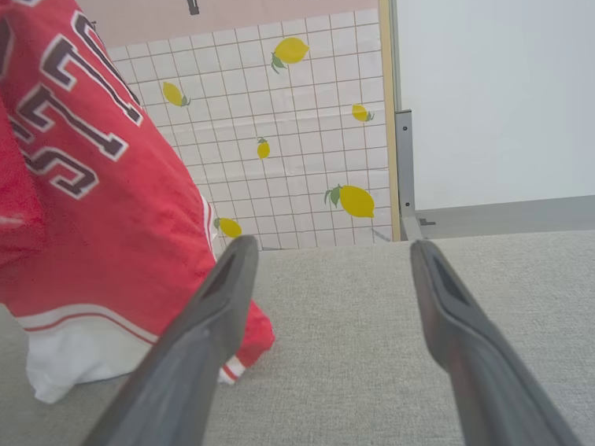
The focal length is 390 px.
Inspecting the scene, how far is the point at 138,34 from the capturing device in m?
0.849

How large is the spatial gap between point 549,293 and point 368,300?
155 mm

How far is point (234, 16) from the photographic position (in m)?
0.804

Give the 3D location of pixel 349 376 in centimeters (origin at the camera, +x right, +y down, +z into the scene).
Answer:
(3.8, 10.9, 27.6)

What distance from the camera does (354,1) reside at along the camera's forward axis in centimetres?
75.6

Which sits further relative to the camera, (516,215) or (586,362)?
(516,215)

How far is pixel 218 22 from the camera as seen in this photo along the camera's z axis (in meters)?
0.814

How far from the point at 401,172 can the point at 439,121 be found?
16.6cm

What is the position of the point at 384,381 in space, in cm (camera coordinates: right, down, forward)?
(6.1, 10.9, 26.6)

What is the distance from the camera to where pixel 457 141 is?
102.3 centimetres

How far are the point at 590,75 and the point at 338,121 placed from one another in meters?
0.649

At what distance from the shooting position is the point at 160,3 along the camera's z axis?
81.4 cm

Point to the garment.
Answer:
(77, 168)

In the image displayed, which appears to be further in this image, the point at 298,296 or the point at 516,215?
the point at 516,215

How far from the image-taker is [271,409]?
0.263m

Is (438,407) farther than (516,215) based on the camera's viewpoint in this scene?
No

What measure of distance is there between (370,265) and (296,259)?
8.5cm

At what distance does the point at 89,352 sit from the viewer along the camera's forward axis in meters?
0.283
